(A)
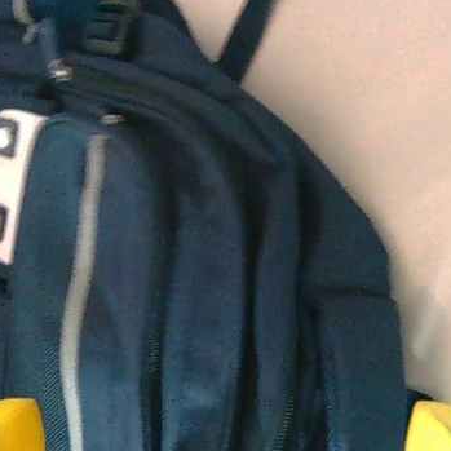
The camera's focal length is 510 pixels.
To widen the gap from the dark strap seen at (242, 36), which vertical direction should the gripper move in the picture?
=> down
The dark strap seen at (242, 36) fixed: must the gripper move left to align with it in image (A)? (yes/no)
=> No.
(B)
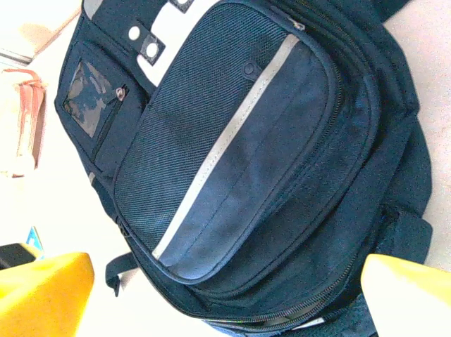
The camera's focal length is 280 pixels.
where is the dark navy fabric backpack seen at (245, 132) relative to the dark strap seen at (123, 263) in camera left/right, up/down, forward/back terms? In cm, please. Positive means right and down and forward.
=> (+15.0, -15.5, -16.0)
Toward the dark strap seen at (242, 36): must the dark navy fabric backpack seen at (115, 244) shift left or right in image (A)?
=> right
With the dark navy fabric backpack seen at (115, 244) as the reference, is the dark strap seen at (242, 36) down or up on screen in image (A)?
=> up
